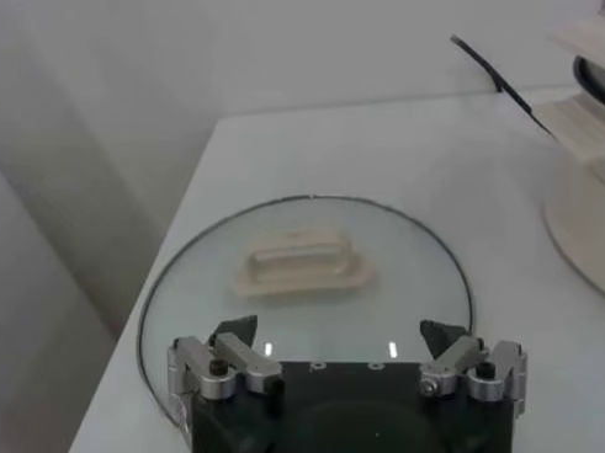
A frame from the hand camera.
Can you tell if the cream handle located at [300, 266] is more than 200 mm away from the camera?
yes
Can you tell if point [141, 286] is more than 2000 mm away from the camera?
no
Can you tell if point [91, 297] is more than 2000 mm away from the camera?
no
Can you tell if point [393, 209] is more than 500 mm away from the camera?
no
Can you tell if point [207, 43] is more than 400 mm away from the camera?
yes
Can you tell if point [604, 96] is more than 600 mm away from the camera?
no
